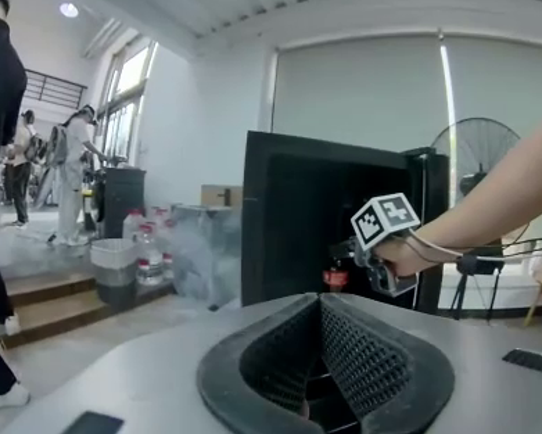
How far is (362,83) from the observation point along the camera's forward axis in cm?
155.6

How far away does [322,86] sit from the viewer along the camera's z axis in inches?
68.20

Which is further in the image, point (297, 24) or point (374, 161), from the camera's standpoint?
point (297, 24)

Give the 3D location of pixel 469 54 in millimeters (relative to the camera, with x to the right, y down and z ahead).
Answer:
(1719, -1436, 1005)

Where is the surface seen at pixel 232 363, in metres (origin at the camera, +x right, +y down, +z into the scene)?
(-0.014, 0.048, 0.063)

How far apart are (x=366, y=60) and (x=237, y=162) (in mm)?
1634

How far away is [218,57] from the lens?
2038mm

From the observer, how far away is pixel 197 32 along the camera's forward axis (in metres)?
2.077

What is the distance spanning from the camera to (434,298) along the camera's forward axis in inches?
15.76

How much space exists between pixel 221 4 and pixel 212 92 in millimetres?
1005

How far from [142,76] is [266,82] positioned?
2134 millimetres

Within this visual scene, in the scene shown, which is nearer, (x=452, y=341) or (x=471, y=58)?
(x=452, y=341)

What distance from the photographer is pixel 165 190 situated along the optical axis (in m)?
2.615

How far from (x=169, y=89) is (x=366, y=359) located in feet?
10.495

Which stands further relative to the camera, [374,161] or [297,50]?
[297,50]

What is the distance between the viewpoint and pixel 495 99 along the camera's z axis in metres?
0.987

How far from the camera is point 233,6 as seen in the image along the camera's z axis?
1.662 m

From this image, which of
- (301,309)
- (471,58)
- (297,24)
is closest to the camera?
(301,309)

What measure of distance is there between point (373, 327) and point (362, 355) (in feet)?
0.046

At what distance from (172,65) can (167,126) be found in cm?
86.3

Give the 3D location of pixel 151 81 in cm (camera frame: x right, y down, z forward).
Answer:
(-179.0, -186.5, 251.7)

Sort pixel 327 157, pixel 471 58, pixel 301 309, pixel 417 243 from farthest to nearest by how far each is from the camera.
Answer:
1. pixel 471 58
2. pixel 327 157
3. pixel 417 243
4. pixel 301 309

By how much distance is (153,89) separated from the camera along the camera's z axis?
2.518 meters
